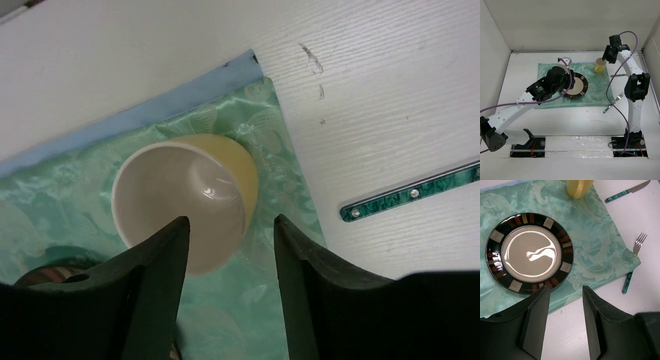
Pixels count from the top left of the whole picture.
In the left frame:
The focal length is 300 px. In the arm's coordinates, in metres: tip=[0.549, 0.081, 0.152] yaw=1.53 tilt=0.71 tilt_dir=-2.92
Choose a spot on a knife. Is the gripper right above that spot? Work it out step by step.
Knife: at (408, 198)
Spot straight below the gripper: (247, 200)
Offset right in the picture ≈ 0.117 m
Offset up in the picture ≈ -0.011 m
Picture right, in the arm's axes = (cos(yaw), sin(yaw)) = (cos(1.53), sin(1.53)) = (0.041, 0.999)
Picture up, in the arm's axes = (-sin(yaw), cos(yaw)) = (-0.999, 0.041)
Move = offset right * picture right + offset up * picture up = 0.117 * (0.041, 0.999) + (-0.011) * (-0.999, 0.041) = (0.016, 0.116) m
Target = tip + move = (0.549, 0.081) + (0.016, 0.116) = (0.565, 0.197) m
Distance to move = sqrt(0.016^2 + 0.116^2) = 0.117 m
Lined up (within 0.02 m)? 0.117 >= 0.02, so no
